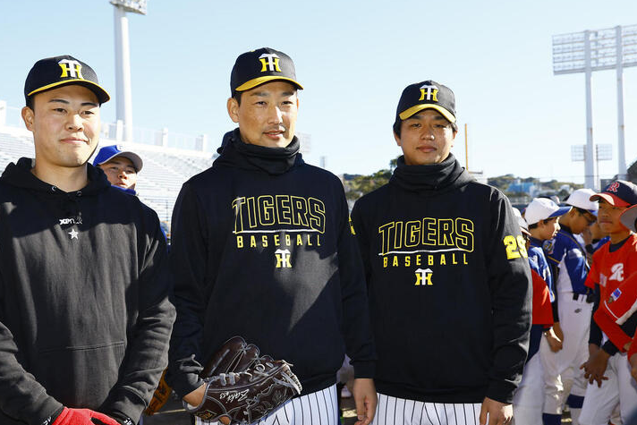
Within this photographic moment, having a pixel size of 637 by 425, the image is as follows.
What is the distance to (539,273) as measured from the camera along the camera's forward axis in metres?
4.23

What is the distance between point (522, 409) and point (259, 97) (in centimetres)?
264

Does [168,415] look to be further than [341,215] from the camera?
Yes

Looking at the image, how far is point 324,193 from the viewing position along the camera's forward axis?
2.58 meters

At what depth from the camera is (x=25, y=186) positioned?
6.74 feet

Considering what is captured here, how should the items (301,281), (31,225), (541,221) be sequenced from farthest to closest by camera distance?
1. (541,221)
2. (301,281)
3. (31,225)

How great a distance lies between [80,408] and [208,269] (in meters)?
0.73

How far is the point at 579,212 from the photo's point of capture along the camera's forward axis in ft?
20.4

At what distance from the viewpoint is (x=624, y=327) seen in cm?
380

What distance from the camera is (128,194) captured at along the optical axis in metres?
2.35

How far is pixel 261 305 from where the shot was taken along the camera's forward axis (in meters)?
2.30

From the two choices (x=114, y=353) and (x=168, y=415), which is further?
(x=168, y=415)

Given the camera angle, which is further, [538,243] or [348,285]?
[538,243]

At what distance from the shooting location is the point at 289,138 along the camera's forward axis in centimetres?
257

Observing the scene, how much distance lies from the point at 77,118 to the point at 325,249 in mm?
1154

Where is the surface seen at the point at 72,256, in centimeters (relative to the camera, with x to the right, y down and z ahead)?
(-90, 16, 201)

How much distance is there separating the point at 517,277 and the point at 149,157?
42.0 meters

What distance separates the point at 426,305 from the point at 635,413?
77.6 inches

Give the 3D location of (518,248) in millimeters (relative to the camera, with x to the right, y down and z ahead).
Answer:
(942, 171, 2686)

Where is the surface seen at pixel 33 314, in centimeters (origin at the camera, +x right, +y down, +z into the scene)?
(-100, 36, 190)

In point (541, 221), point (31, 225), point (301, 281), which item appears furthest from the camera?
point (541, 221)

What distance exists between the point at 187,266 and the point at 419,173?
47.7 inches

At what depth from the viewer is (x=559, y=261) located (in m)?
5.86
